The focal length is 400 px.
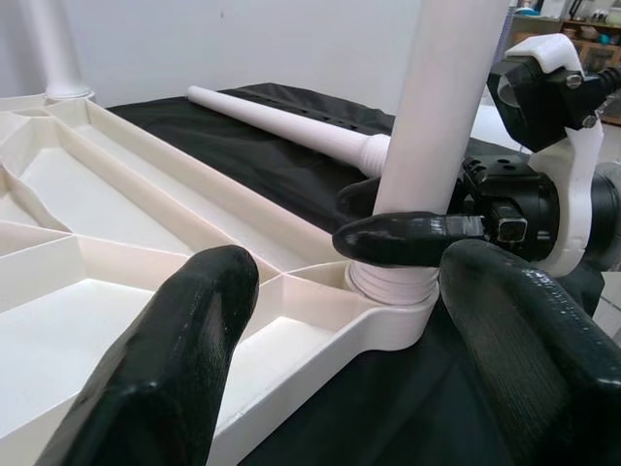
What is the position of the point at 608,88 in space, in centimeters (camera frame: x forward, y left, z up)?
(16.2, -12.4, 6.0)

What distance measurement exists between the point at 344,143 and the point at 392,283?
266mm

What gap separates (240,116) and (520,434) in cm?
52.0

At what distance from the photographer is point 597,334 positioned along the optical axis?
0.060 metres

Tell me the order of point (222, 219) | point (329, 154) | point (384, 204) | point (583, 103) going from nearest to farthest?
point (583, 103) → point (384, 204) → point (222, 219) → point (329, 154)

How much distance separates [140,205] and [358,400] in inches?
8.92

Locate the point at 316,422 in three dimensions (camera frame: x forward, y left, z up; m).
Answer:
(0.186, -0.003, -0.090)

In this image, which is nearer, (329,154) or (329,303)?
(329,303)

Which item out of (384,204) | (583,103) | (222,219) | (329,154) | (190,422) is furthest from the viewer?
(329,154)

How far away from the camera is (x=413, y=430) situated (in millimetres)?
188

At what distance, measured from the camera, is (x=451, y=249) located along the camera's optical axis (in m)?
0.099

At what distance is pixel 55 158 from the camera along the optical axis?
1.243 ft

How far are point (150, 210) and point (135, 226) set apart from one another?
0.024 metres

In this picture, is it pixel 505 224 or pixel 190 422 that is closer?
pixel 190 422

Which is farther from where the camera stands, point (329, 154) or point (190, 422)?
point (329, 154)

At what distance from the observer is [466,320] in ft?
0.295

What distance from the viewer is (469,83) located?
17.6 cm

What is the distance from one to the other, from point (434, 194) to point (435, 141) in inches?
1.06

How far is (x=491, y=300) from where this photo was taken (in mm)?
77

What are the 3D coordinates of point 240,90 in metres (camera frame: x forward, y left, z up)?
(0.686, 0.122, 0.247)

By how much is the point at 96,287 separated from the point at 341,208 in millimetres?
156

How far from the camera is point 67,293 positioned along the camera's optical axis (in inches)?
8.93

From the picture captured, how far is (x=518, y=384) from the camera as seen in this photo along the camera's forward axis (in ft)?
0.222
